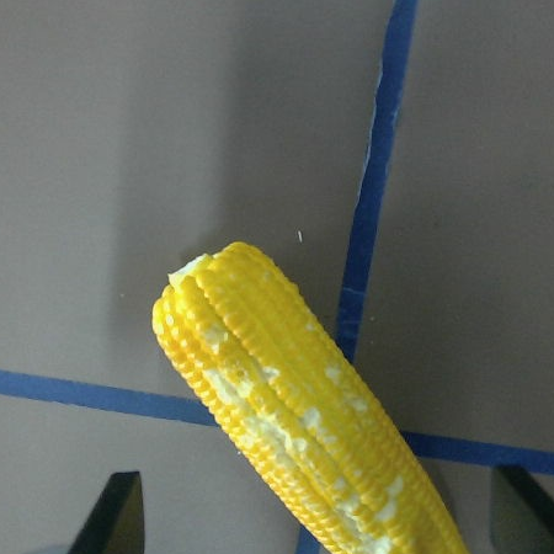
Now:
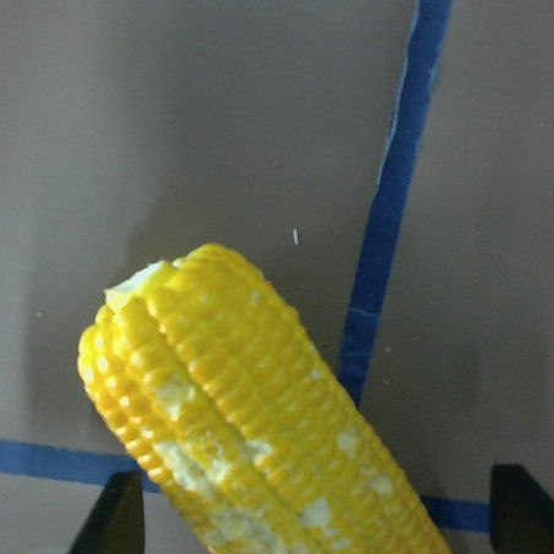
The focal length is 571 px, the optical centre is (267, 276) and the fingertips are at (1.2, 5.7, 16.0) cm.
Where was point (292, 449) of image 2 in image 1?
[293, 374]
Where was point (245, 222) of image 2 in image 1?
[263, 226]
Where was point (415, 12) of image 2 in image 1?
[380, 72]
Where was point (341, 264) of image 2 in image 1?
[334, 255]
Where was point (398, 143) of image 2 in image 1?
[372, 166]
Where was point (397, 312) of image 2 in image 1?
[378, 290]
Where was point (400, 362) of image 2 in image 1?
[383, 328]
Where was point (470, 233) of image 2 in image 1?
[431, 230]
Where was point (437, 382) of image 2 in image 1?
[412, 343]
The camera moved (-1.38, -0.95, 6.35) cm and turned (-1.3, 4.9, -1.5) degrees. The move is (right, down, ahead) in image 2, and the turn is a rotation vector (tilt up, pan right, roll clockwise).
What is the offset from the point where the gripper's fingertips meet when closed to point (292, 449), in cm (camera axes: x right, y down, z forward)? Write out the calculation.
Same point in image 1: (293, 374)
Lens distortion: small
Without the rotation = (293, 374) rotated by (1.3, -4.9, 1.5) degrees = (242, 361)
Shift in y = 361 - 449 = -88 px
Pixels from centre = 361 - 276 = 85 px
Depth = (focal length * move down - pixels from centre * move ahead) / shift = (571 * (-0.95) - 85 * 6.35) / (-88) = (-542.45 - 539.75) / (-88) = -1082.2 / (-88) = 12.3 cm
Right of the camera = (x - centre x) * depth / focal length = (292 - 267) * 12.3 / 571 = 0.5 cm
Down from the camera = (y - centre y) * depth / focal length = (449 - 276) * 12.3 / 571 = 3.7 cm
Offset = (right, down, depth) - fingertips = (0.5, 3.7, 12.3) - (1.2, 5.7, 16.0) = (-0.7, -2.0, -3.7) cm
Between the fingers? no
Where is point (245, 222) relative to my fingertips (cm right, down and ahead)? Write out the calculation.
Same point in image 1: (263, 226)
Lens distortion: small
Without the rotation = (263, 226) rotated by (1.3, -4.9, 1.5) degrees = (215, 212)
Shift in x = 215 - 245 = -30 px
Pixels from centre = 215 - 267 = -52 px
Depth = (focal length * move right - pixels from centre * move ahead) / shift = (571 * (-1.38) - (-52) * 6.35) / (-30) = (-787.98 - (-330.2)) / (-30) = -457.78 / (-30) = 15.3 cm
Right of the camera = (x - centre x) * depth / focal length = (245 - 267) * 15.3 / 571 = -0.6 cm
Down from the camera = (y - centre y) * depth / focal length = (222 - 276) * 15.3 / 571 = -1.4 cm
Offset = (right, down, depth) - fingertips = (-0.6, -1.4, 15.3) - (1.2, 5.7, 16.0) = (-1.8, -7.1, -0.7) cm
Between the fingers? no
